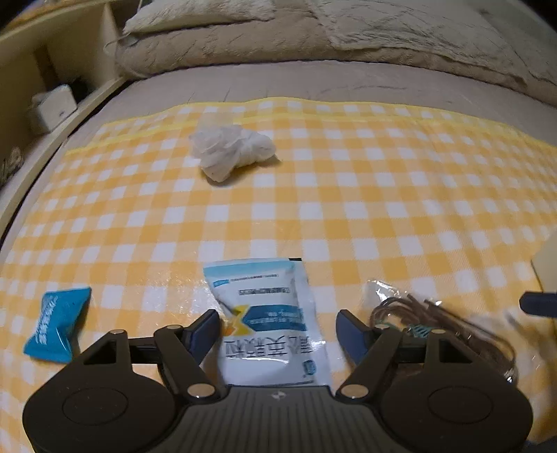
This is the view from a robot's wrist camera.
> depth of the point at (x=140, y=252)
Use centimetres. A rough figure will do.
about 19 cm
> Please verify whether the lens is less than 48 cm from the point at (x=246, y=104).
yes
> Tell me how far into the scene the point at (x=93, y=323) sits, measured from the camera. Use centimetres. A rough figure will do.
about 15 cm
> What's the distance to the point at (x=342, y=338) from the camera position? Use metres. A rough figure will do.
about 0.13 m
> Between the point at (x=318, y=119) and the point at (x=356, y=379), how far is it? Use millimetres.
about 303 mm
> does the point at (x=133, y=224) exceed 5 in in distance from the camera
yes
